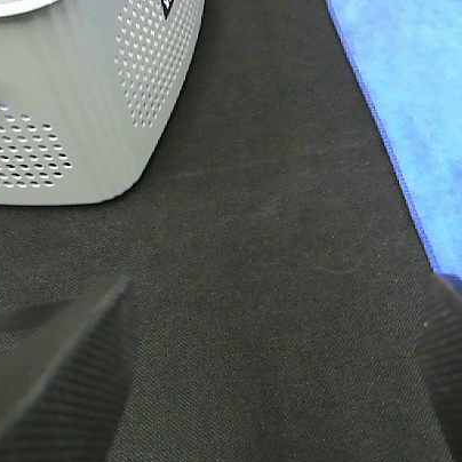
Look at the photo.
Input: Identify whether the grey perforated basket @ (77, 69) is left or right of the gripper in the image. Tell me briefly.
Output: Left, no doubt.
Input: distance from camera to the grey perforated basket (m)? Tell me briefly.
Output: 0.363 m or so.
